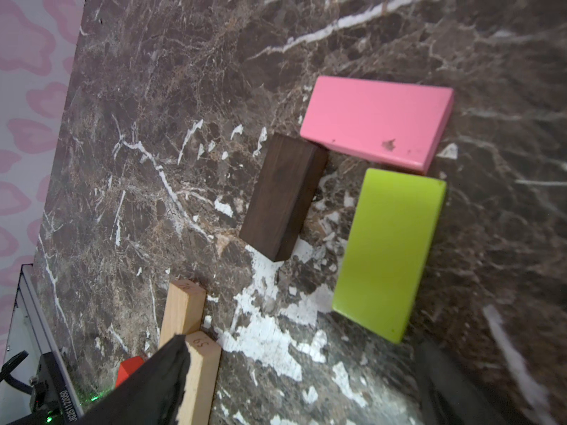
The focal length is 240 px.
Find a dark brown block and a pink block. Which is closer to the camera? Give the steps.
Dark brown block: pixel (283, 199), depth ≈ 12.3 cm
Pink block: pixel (374, 120), depth ≈ 10.1 cm
Comparison: 10.1 < 12.3
Answer: pink block
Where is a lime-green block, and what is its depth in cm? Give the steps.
Location: (386, 254)
Endpoints: (364, 327), (408, 174)
Size in pixels = √((408 - 364)² + (327 - 174)²) = 159 px
True size ≈ 6.0 cm
Distance from the camera = focal length · true size / size in pixels = 240 · 6.0 / 159 = 9.1 cm
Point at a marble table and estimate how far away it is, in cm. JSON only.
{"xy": [514, 91], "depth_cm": 8.9}
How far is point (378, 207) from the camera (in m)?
0.098
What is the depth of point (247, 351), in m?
0.148
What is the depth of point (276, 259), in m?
0.124
